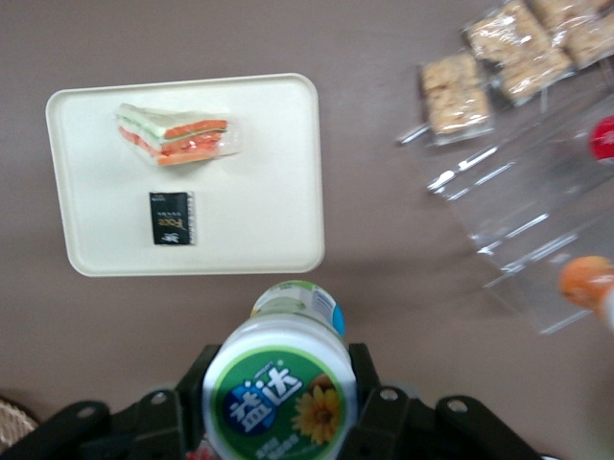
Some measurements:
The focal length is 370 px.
The offset in depth of point (120,333) relative to point (547,211) is 8.4cm.
Seen from the camera, point (595,368) lies at a depth of 51.7cm.
Of point (300,362) and point (443,235), the more remote from the camera is point (443,235).
Depth-wise, of point (259,312) and point (591,334), the nearer is point (259,312).
